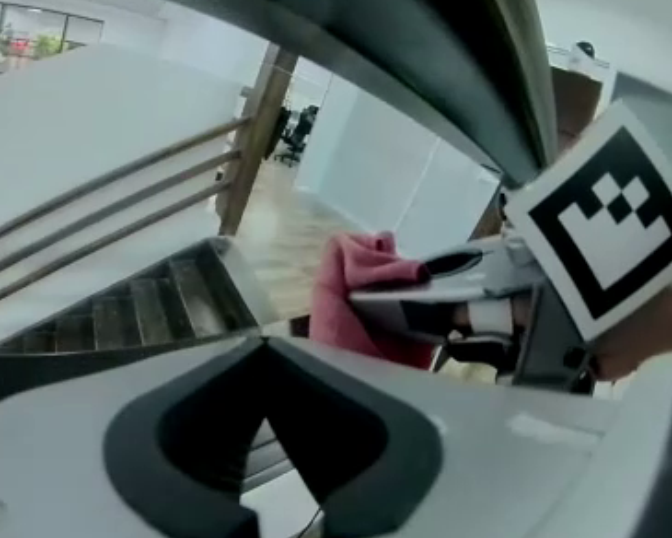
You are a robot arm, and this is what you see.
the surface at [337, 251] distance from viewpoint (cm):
20.0
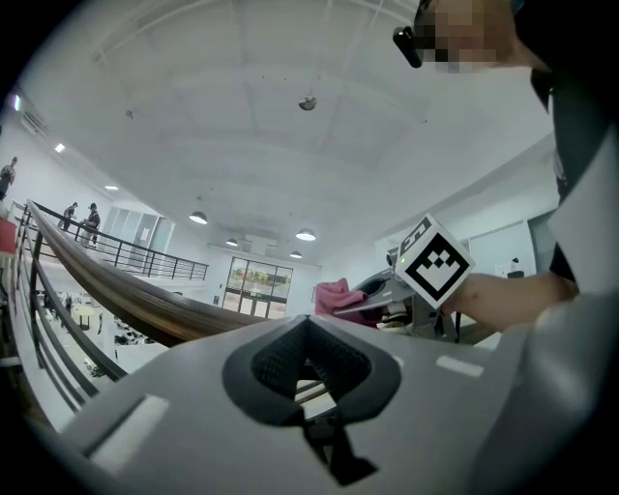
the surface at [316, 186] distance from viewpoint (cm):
344.7
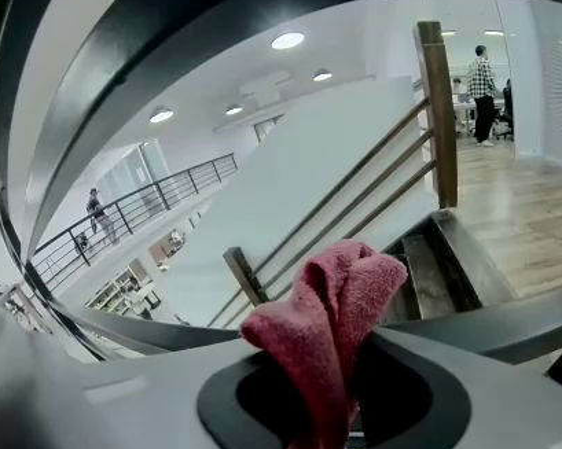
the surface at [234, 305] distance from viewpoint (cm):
258.6
